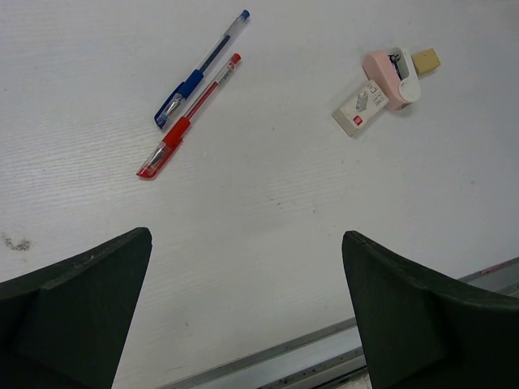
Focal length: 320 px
**Question:** If the arm was aimed at the white eraser @ (365,104) but stopped at the red pen @ (172,141), on which side of its target did it miss, right or left?
[A] right
[B] left
**Answer:** B

**Question:** From the camera's spot, on which side of the white eraser @ (365,104) should I tell someone to look for the blue pen @ (184,89), right or left?
[A] right
[B] left
**Answer:** B

